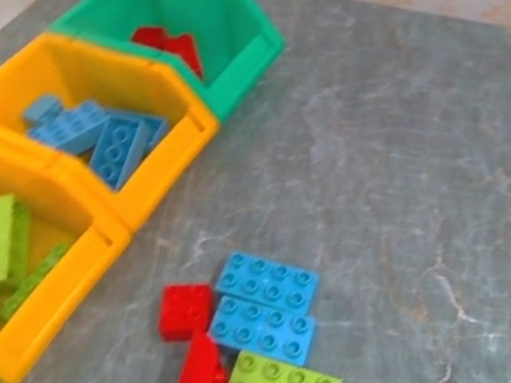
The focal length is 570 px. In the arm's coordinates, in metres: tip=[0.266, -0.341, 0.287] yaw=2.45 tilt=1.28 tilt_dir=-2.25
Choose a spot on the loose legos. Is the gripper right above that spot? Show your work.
Loose legos: at (262, 305)
Where the gripper would land: below the image
Error right in the image: about -0.023 m
Error up in the image: about 0.148 m
Image right, in the arm's axes = (cos(yaw), sin(yaw)) = (cos(2.45), sin(2.45)) = (-0.770, 0.638)
Image up, in the arm's axes = (-sin(yaw), cos(yaw)) = (-0.638, -0.770)
Move = error right * image right + error up * image up = -0.023 * (-0.770, 0.638) + 0.148 * (-0.638, -0.770) = (-0.077, -0.129) m
New position = tip + move = (0.266, -0.341) + (-0.077, -0.129) = (0.189, -0.470) m
Distance to move = sqrt((-0.077)^2 + (-0.129)^2) = 0.150 m
Lined up (within 0.02 m)? 0.150 >= 0.02, so no
